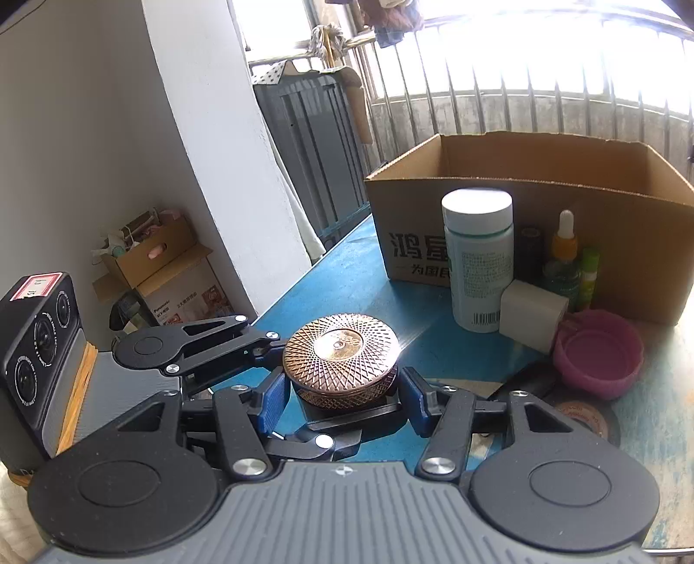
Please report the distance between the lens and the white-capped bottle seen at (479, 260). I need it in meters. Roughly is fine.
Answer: 0.21m
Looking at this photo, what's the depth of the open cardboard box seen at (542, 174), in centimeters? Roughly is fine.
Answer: 36cm
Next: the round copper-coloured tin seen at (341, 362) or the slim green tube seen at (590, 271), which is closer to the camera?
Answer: the round copper-coloured tin
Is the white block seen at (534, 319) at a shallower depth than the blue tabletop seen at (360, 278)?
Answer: yep
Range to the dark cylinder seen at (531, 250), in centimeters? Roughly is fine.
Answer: 21cm
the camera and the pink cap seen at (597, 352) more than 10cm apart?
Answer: yep
